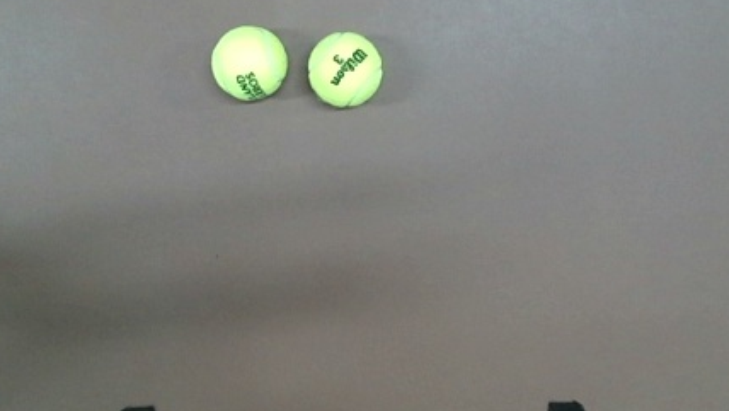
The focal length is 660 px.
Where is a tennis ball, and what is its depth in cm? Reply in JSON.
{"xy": [247, 57], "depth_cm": 58.2}
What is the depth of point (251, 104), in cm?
65.1
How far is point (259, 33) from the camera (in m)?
0.590
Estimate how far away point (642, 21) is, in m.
0.626
